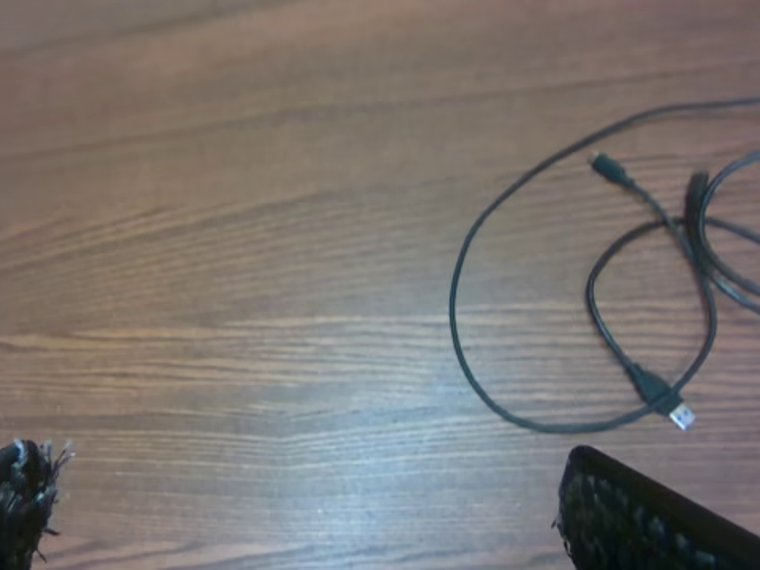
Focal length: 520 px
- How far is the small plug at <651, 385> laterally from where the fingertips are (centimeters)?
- It comes to 22.3 centimeters right.
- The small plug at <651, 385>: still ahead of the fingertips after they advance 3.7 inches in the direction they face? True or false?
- true
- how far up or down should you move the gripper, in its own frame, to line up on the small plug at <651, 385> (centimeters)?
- Shift 13.1 centimeters down.
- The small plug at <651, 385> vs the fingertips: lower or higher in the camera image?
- In the camera image, the small plug at <651, 385> appears higher than the fingertips.
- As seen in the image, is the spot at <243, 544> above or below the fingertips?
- The spot at <243, 544> appears below the fingertips in the image.
